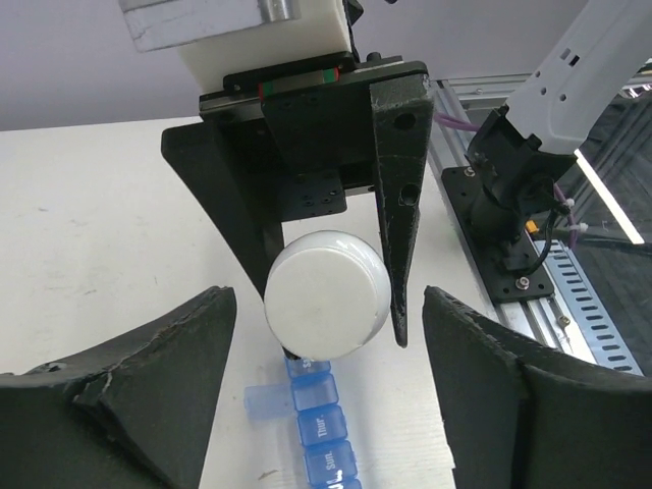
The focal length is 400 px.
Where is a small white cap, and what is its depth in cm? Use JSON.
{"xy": [329, 287], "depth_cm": 13.3}
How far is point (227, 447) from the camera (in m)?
0.338
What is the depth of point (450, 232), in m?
0.472
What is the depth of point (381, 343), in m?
0.393
